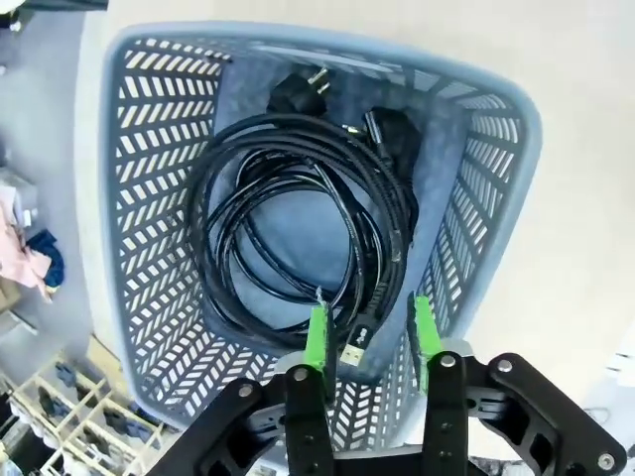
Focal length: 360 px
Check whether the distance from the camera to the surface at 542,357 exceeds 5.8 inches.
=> yes
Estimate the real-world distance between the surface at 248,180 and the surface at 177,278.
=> I'd say 4.4 inches.
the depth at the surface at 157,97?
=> Around 8.3 inches.
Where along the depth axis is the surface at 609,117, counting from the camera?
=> 8.0 inches or so.
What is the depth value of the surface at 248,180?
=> The surface at 248,180 sits about 11.1 inches away.
